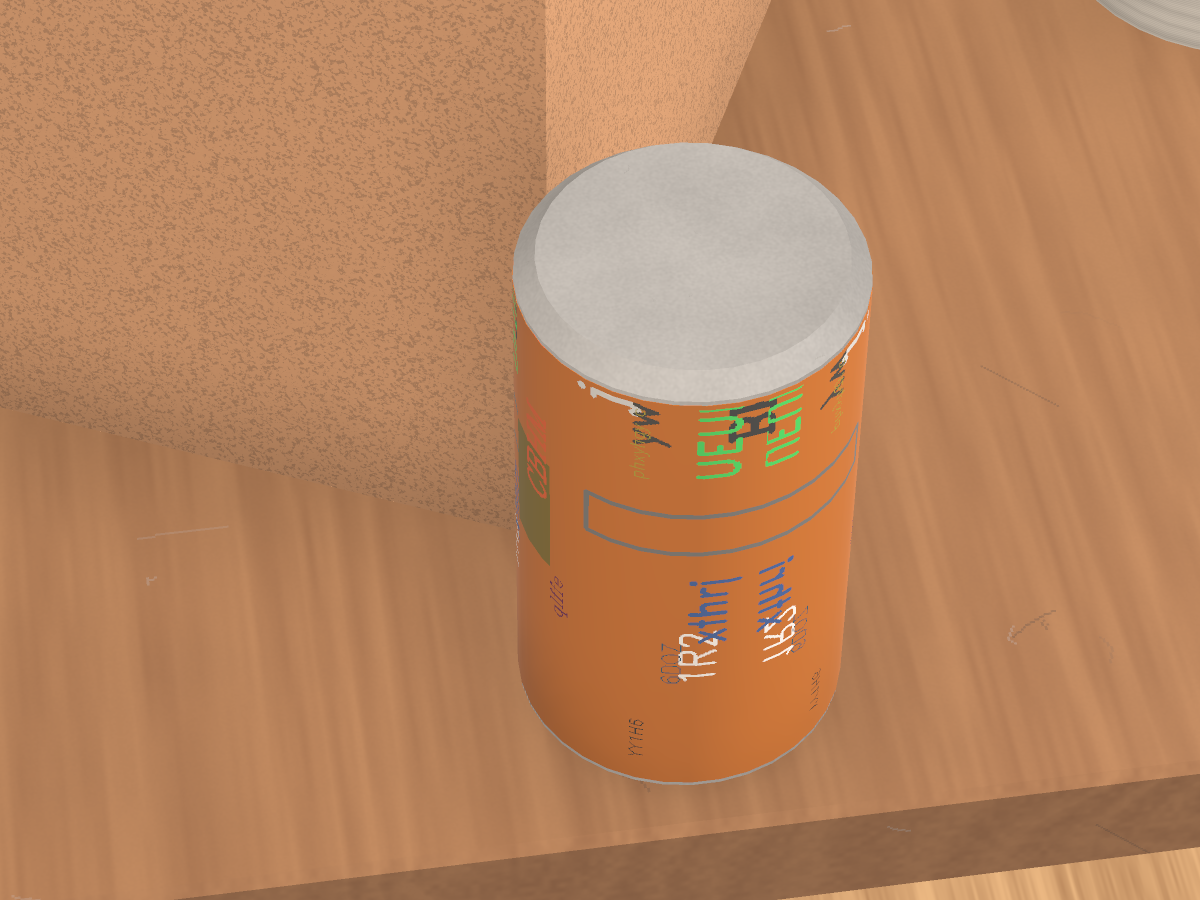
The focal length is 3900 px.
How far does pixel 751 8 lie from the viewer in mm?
915

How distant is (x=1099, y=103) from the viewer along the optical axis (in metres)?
0.92

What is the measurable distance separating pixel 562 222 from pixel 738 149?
0.04 meters

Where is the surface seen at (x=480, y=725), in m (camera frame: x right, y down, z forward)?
(-0.024, 0.056, 0.793)

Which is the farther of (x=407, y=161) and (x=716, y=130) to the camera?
(x=716, y=130)

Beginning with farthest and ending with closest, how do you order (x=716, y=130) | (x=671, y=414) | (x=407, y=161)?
(x=716, y=130), (x=407, y=161), (x=671, y=414)

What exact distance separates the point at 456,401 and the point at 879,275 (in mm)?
123

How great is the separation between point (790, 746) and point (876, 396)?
0.337 ft

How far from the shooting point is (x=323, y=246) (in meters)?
0.78

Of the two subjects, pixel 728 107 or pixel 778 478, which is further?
pixel 728 107

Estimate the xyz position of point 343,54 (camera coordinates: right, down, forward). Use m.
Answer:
(-0.048, -0.075, 0.737)

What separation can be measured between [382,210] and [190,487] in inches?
3.89

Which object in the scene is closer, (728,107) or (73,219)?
(73,219)

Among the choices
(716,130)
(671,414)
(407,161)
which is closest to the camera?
(671,414)

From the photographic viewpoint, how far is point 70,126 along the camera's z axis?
77.5cm

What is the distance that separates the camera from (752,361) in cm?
69.4

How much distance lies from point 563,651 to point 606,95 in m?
0.11

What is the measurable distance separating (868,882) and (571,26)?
0.622 ft

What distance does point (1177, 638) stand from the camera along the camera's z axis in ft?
2.65

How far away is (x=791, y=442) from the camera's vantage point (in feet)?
2.32

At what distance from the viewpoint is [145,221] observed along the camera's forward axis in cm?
78.9

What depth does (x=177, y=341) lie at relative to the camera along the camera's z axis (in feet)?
2.67

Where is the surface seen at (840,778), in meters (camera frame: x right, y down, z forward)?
(0.048, 0.066, 0.784)
